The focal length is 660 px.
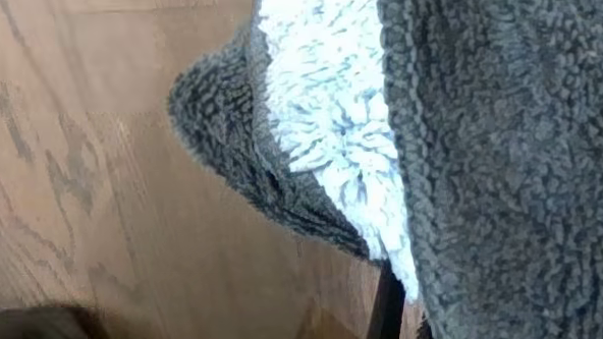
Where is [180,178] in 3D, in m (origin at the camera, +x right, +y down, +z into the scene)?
(-0.086, 0.007, 0.497)

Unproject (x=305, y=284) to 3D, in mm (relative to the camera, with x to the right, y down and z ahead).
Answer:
(3, 89, 513)

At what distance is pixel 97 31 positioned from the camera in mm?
467

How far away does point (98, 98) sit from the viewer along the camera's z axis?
19.07 inches

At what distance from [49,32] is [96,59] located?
0.108 ft

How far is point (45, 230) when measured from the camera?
0.533 meters

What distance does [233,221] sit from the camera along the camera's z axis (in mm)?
503

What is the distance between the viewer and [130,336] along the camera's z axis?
1.832 feet

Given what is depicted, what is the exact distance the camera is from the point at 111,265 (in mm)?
536

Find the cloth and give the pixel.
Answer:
[536,107]

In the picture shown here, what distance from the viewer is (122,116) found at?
1.596 feet

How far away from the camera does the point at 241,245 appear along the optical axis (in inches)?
20.04
